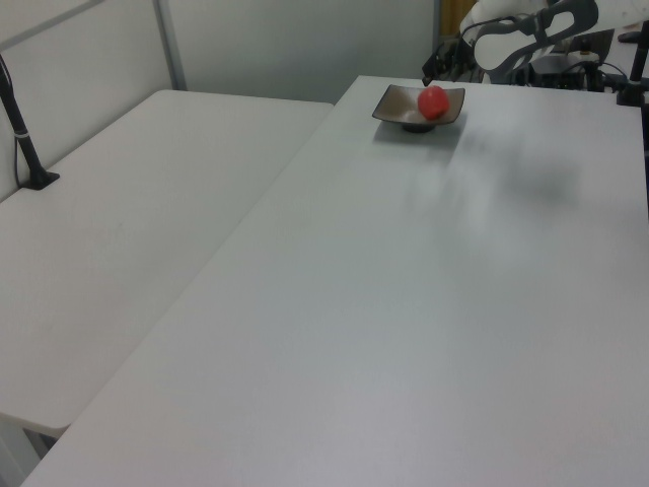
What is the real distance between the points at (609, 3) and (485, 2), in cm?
28.3
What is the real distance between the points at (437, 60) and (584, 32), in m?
0.38
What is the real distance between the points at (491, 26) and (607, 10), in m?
0.22
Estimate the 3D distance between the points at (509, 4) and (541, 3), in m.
0.06
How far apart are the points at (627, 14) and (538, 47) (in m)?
0.15
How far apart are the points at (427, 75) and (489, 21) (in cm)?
20.1
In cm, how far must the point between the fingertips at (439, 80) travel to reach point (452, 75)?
4.0
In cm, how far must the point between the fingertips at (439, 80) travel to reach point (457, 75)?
4.5
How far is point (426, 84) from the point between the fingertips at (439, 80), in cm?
4.7
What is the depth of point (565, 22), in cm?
105.8
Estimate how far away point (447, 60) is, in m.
1.39
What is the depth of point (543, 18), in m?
1.08
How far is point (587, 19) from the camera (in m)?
1.03
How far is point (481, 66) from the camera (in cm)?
120.8
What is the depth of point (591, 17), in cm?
103.1
